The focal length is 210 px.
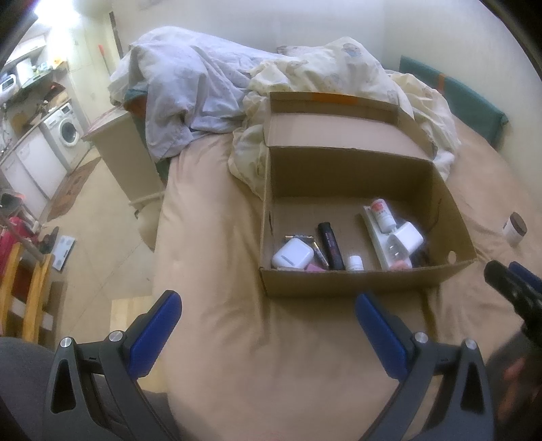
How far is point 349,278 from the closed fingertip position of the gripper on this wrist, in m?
0.103

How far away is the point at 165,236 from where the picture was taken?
0.333 metres

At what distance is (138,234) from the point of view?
956 mm

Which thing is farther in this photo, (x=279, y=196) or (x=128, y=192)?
(x=128, y=192)

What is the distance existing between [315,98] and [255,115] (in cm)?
13.7

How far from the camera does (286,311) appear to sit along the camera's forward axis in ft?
0.813

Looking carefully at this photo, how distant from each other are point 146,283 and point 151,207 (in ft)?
1.146

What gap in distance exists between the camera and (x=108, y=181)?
1.298 metres

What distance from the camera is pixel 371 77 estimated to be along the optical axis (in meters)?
0.363

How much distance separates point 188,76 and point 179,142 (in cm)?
17.2

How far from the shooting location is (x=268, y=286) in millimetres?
224

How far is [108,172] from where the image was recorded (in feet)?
4.524

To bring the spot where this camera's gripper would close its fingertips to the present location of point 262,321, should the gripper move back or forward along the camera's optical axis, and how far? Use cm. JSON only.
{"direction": "forward", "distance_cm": 11.0}

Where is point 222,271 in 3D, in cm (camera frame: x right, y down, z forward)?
(-6.6, 5.8, 28.6)

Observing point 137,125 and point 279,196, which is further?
point 137,125

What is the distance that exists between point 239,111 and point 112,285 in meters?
0.965

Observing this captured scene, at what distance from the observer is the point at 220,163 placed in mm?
437

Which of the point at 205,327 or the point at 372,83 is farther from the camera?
the point at 372,83

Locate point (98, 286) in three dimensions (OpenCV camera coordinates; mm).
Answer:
(-888, 291, 792)

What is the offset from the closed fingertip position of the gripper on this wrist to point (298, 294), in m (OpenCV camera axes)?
(0.036, 0.042, 0.111)

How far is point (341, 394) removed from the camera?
0.582 feet

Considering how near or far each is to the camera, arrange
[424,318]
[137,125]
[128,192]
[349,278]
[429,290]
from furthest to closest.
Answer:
[128,192] → [137,125] → [429,290] → [424,318] → [349,278]

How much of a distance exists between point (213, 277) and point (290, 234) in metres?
0.129

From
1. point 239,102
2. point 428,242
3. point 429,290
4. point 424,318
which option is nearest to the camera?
point 424,318

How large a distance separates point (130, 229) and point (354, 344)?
1.181 meters

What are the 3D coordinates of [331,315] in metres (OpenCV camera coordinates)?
(0.079, 0.108, 0.240)

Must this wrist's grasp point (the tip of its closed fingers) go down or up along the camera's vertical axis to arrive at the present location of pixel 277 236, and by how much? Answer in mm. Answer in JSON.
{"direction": "up", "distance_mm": 26}
